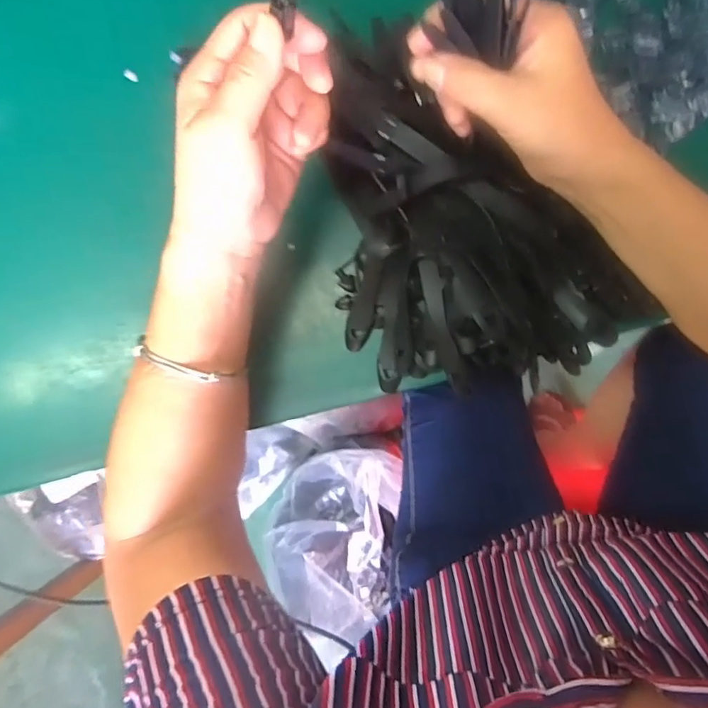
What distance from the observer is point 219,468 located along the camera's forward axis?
0.340 meters

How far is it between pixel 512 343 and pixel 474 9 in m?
0.178

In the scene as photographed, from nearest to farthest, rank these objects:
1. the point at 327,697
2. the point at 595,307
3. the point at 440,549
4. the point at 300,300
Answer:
the point at 327,697
the point at 595,307
the point at 300,300
the point at 440,549

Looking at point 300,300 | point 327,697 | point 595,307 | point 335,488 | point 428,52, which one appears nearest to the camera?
point 327,697

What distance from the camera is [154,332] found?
30.3 centimetres

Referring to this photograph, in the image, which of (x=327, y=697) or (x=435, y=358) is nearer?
(x=327, y=697)

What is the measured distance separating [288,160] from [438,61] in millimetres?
100

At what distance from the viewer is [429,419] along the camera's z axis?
0.537 m

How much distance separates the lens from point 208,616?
271mm

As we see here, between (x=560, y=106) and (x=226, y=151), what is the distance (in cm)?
16.8

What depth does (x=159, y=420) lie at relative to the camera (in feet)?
1.022

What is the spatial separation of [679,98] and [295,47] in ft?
0.833

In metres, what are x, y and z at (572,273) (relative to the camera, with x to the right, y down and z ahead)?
(0.135, -0.049, 0.309)

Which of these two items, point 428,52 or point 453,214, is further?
point 453,214

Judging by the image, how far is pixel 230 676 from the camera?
24.5 centimetres

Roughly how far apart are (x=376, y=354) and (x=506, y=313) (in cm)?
9.5

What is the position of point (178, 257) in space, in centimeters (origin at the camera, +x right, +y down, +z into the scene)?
(-9.2, -5.1, 28.9)

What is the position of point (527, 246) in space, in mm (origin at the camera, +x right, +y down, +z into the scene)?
(105, -65, 305)

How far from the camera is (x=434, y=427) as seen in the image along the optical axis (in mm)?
538

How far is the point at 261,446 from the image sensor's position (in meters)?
1.031

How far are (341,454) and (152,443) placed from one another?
516 millimetres

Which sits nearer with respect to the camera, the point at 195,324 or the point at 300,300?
the point at 195,324

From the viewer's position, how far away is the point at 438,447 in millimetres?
536
